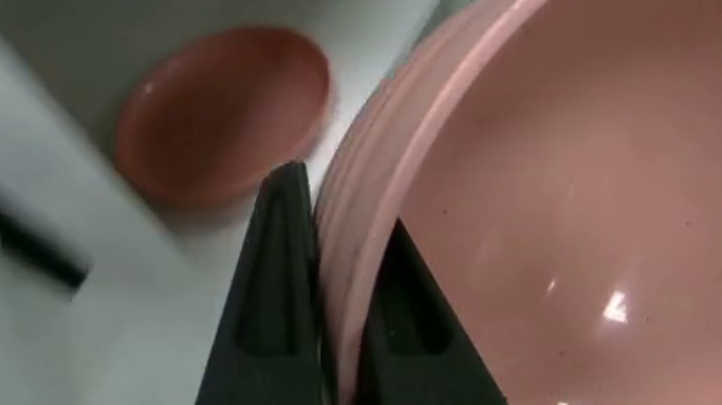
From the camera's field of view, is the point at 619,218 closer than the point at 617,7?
No

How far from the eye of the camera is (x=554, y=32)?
0.14 meters

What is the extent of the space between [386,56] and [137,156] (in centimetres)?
20.1

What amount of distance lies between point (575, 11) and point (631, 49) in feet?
0.09

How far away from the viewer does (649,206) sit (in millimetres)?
188

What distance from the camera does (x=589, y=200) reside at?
7.34 inches

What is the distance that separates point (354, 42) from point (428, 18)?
0.06 meters

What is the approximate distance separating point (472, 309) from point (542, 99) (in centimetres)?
6.3

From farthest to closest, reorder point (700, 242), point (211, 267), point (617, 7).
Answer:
1. point (211, 267)
2. point (700, 242)
3. point (617, 7)

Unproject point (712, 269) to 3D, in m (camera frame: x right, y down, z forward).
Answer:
(0.105, 0.020, 0.188)

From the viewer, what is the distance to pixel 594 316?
7.55 inches

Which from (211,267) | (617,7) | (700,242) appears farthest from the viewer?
(211,267)

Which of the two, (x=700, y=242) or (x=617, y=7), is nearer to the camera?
(x=617, y=7)

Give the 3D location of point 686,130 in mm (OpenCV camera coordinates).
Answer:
(93, -21, 179)

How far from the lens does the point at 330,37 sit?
0.47m

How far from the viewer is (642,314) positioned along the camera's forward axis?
0.627ft

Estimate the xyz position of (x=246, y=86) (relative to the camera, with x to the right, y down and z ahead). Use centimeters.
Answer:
(-8.9, -8.9, 43.7)

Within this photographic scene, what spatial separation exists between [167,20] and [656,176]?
468mm

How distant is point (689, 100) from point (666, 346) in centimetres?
7.5

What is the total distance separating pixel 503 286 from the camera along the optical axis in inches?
7.21

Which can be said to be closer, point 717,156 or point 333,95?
point 717,156

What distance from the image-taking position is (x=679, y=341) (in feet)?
0.62

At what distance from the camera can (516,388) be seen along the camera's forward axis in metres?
0.18
